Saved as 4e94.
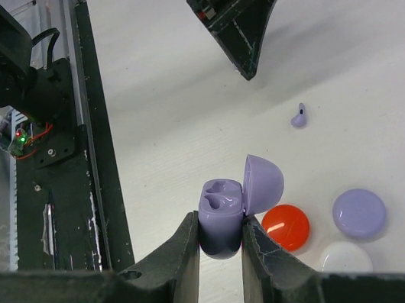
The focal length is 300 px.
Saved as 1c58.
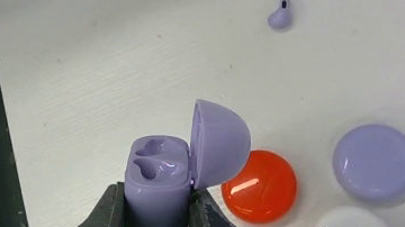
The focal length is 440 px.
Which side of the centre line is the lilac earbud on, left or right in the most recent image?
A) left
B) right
B
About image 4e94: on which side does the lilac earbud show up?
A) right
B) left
A
